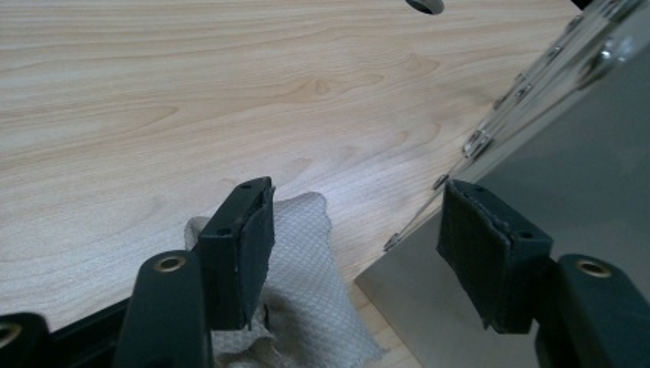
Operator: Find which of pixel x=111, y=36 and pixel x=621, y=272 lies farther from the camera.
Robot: pixel x=111, y=36
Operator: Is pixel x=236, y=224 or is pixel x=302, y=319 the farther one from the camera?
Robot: pixel x=302, y=319
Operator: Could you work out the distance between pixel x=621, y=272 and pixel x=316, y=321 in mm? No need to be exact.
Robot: 93 mm
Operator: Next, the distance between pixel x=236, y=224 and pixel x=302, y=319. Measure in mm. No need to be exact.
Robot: 65 mm
